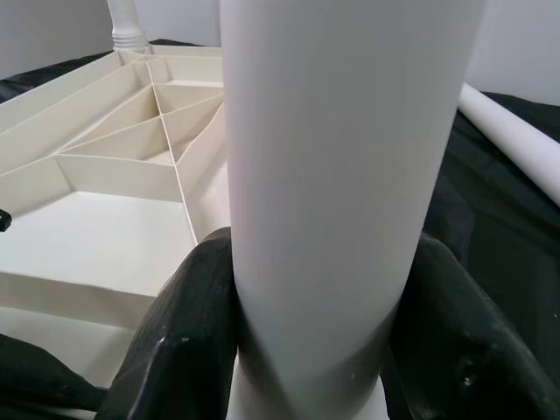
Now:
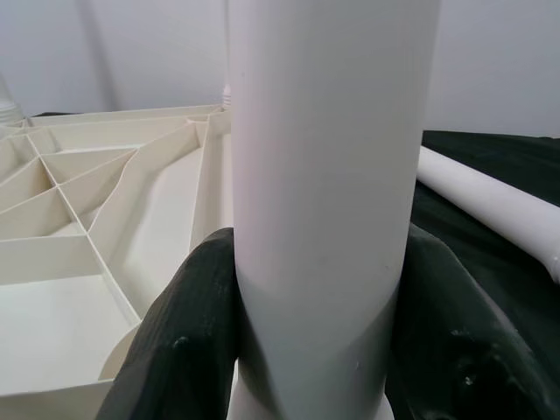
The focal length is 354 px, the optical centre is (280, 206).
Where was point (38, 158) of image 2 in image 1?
[151, 86]
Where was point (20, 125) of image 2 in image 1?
[143, 52]
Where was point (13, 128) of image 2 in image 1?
[137, 53]
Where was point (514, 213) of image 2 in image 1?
out of view
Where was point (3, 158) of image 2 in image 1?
[126, 81]
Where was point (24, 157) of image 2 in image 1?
[141, 83]
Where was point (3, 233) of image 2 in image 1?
[113, 150]
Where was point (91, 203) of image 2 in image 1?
[186, 136]
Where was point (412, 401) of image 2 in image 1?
on the gripper
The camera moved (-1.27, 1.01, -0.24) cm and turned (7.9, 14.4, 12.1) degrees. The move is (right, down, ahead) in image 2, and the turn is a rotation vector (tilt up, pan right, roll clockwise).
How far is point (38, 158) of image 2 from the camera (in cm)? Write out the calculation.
In image 1: (151, 86)
Lens distortion: small
With the camera's turn undone = (151, 86) rotated by (-7.9, -14.4, -12.1) degrees = (24, 168)
Parallax in x = 24 - 38 = -14 px
Pixels from centre = 24 - 280 = -256 px
Depth = (focal length × move right - pixels from centre × move ahead) / parallax = (354 × (-1.27) - (-256) × (-0.24)) / (-14) = (-449.58 - 61.44) / (-14) = -511.02 / (-14) = 36.5 cm
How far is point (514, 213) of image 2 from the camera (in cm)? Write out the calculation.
In image 1: out of view, so can't triangulate
Estimated depth ≈ 35.7 cm
